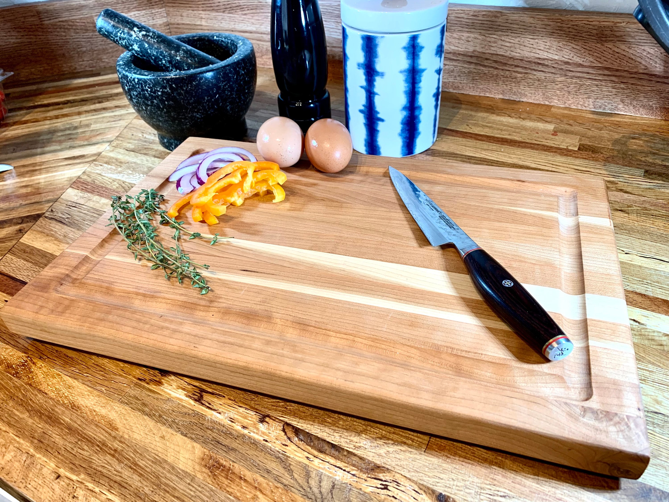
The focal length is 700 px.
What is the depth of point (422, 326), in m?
0.51
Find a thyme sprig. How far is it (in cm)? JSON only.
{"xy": [148, 240], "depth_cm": 57.9}
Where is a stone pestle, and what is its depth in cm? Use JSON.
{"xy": [150, 43], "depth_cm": 70.5}
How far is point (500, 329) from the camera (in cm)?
50.2
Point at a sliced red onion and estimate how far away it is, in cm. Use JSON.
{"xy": [205, 166], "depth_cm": 64.7}
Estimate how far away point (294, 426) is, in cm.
50.1
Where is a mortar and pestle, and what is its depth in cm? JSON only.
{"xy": [184, 78], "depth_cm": 67.7}
